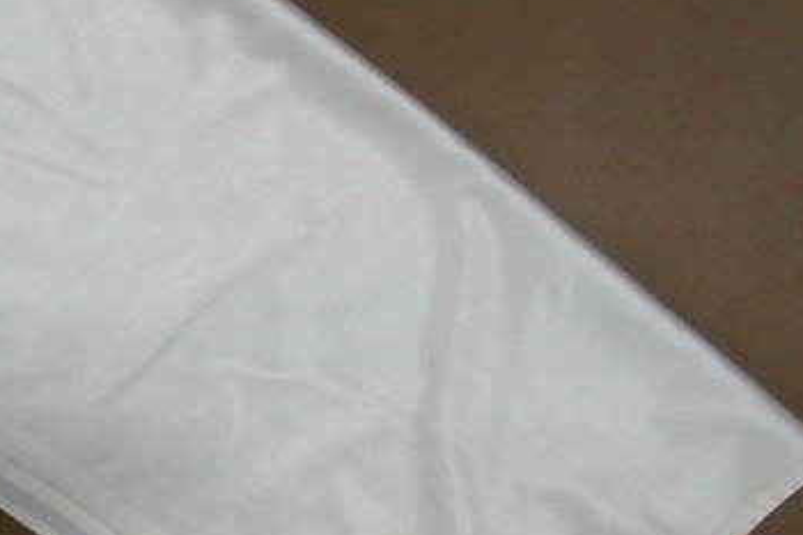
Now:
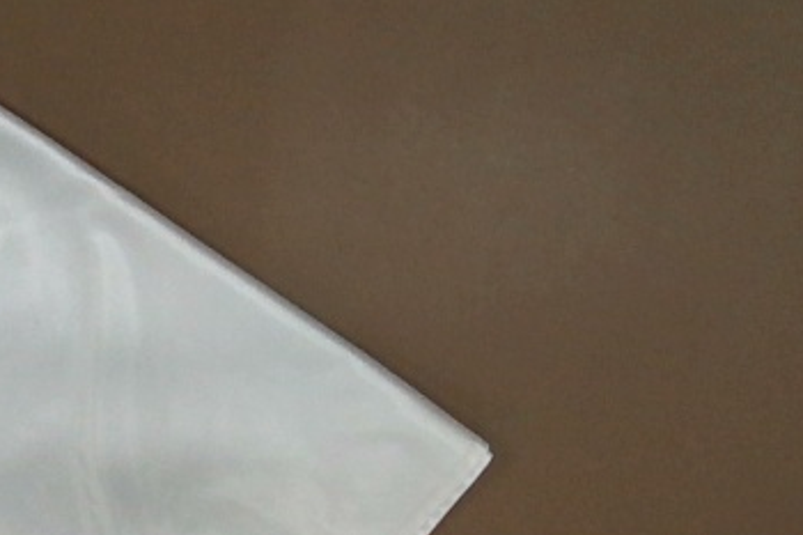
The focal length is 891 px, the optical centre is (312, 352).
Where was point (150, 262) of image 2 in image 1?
[515, 243]
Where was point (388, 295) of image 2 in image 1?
[740, 291]
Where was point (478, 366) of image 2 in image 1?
out of view
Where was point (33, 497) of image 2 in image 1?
[371, 471]
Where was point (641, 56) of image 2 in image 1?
out of view
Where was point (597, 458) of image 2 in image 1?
out of view
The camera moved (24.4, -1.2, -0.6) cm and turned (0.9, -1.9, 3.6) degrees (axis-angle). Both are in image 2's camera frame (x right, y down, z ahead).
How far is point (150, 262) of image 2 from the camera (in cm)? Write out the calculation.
Match in image 1: (515, 243)
Lens distortion: small
With the camera's turn undone = (515, 243) rotated by (-0.9, 1.9, -3.6) degrees = (539, 243)
Shift in x = 539 - 150 = 389 px
Pixels from centre = 539 - 312 = 227 px
Depth = (focal length · move right - pixels from centre · move ahead) / shift = (891 · 24.4 - 227 · (-0.6)) / 389 = (21740.4 - (-136.2)) / 389 = 21876.6 / 389 = 56.2 cm
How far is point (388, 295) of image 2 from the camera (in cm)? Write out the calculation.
Match in image 1: (740, 291)
Lens distortion: small
With the camera's turn undone = (740, 291) rotated by (-0.9, 1.9, -3.6) degrees = (772, 276)
Shift in x = 772 - 388 = 384 px
Pixels from centre = 772 - 312 = 460 px
Depth = (focal length · move right - pixels from centre · move ahead) / shift = (891 · 24.4 - 460 · (-0.6)) / 384 = (21740.4 - (-276)) / 384 = 22016.4 / 384 = 57.3 cm
